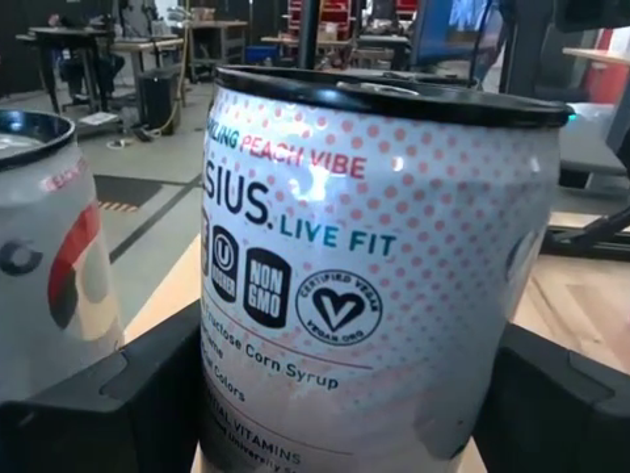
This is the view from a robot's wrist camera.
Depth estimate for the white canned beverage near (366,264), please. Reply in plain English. The depth at the white canned beverage near (366,264) is 5.9 cm.
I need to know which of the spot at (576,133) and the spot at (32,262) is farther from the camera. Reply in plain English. Comparing the spot at (32,262) and the spot at (576,133), the more distant object is the spot at (576,133).
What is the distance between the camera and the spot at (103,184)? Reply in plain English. The camera is separated from the spot at (103,184) by 307.9 cm.
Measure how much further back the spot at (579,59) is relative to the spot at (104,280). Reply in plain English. From the camera, the spot at (579,59) is more distant than the spot at (104,280) by 344.6 cm.
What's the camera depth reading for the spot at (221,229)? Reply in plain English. The spot at (221,229) lies at roughly 6.7 cm from the camera.
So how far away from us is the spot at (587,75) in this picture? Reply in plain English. Along the camera's viewing axis, the spot at (587,75) is 347.0 cm out.
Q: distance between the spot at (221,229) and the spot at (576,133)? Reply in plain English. A string stretched from the spot at (221,229) to the spot at (576,133) would measure 133.7 cm.
